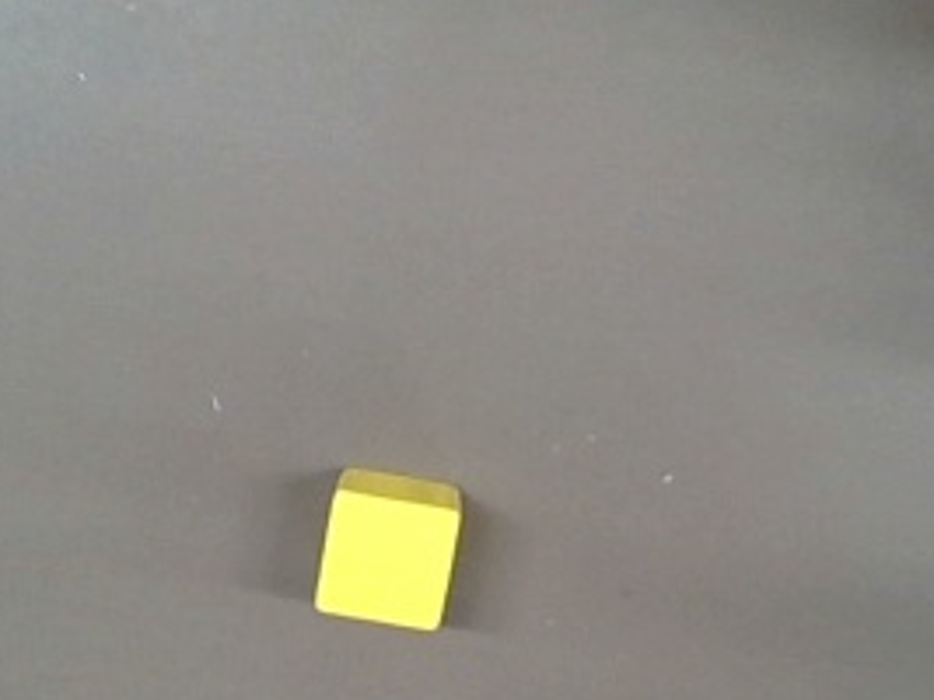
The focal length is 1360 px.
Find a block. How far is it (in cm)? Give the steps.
Pixel: (390, 551)
Opposite edges: (377, 624), (403, 473)
Span in the image = sqrt((403 - 377)^2 + (624 - 473)^2) = 153 px
True span ≈ 6.3 cm
Depth = focal length * true span / span in the image = 1360 * 6.3 / 153 = 56.0 cm
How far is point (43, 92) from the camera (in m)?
0.555
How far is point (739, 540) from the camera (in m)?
0.573
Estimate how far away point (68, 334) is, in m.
0.569
